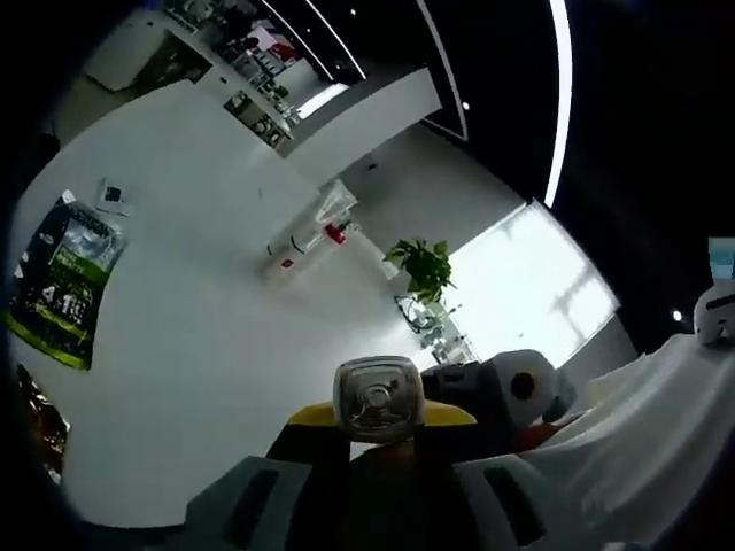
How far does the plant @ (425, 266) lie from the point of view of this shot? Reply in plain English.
From where the picture was taken, the plant @ (425, 266) is about 1.26 m away.
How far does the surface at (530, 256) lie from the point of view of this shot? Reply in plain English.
From where the picture was taken, the surface at (530, 256) is about 2.49 m away.
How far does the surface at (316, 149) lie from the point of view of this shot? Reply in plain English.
From where the picture was taken, the surface at (316, 149) is about 2.45 m away.
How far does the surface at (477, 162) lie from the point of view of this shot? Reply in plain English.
From where the picture was taken, the surface at (477, 162) is about 2.92 m away.
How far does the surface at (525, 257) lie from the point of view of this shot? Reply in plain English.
From where the picture was taken, the surface at (525, 257) is about 2.51 m away.
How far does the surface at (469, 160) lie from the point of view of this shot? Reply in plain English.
From where the picture was taken, the surface at (469, 160) is about 2.96 m away.
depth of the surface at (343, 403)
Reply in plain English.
The estimated depth of the surface at (343, 403) from the camera is 0.08 m.
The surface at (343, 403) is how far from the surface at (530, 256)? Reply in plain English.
Going straight from the surface at (530, 256) to the surface at (343, 403) covers 3.06 m.
